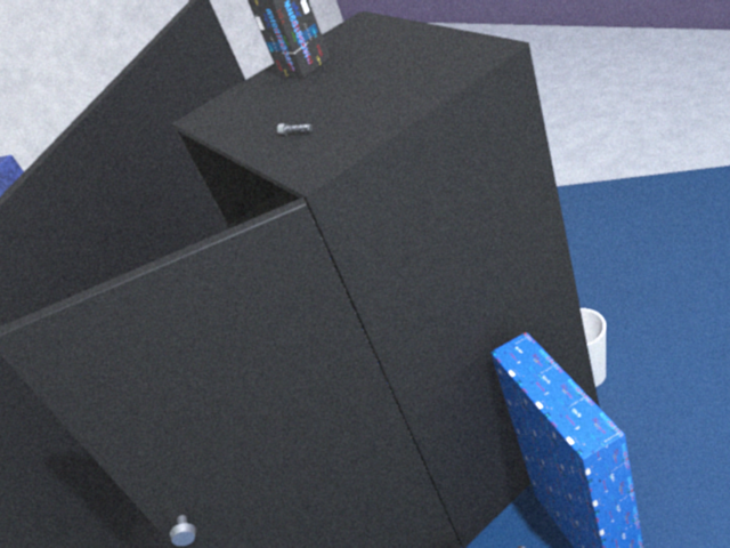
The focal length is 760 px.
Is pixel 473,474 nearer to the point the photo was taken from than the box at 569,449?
no
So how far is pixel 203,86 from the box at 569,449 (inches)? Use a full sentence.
The box at 569,449 lies at a distance from pixel 203,86 of about 41.3 inches.
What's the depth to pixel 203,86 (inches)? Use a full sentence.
The distance between the lens and pixel 203,86 is 59.1 inches.
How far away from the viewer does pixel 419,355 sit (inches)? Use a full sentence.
The distance between the lens and pixel 419,355 is 33.9 inches.
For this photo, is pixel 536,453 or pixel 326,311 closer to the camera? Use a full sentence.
Checking pixel 536,453 against pixel 326,311, the one with less depth is pixel 326,311.
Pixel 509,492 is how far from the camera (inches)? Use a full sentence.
Pixel 509,492 has a depth from the camera of 42.5 inches.
